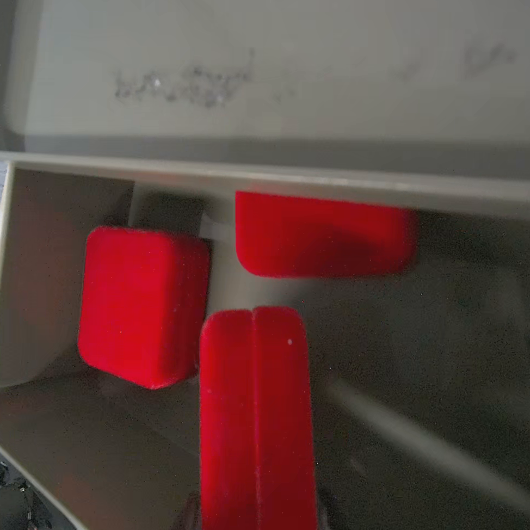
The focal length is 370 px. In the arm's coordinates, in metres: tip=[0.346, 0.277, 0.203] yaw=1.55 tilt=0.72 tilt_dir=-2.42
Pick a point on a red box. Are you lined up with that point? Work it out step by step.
Red box: at (256, 423)
Going straight down, the gripper lands at: (310, 454)
Gap right in the picture: about 0.011 m, after correcting for the viewing angle (in raw pixels, the point is left of the landing spot)
Gap up in the picture: about 0.025 m
Picture right, in the arm's axes = (cos(yaw), sin(yaw)) = (cos(1.55), sin(1.55)) = (0.021, 1.000)
Picture up, in the arm's axes = (-sin(yaw), cos(yaw)) = (-1.000, 0.021)
Move = gap right * picture right + gap up * picture up = 0.011 * (0.021, 1.000) + 0.025 * (-1.000, 0.021) = (-0.025, 0.012) m
Target = tip + move = (0.346, 0.277) + (-0.025, 0.012) = (0.321, 0.289) m
Length of the move = sqrt((-0.025)^2 + 0.012^2) = 0.028 m
Lined up (within 0.02 m)? 0.028 >= 0.02, so no
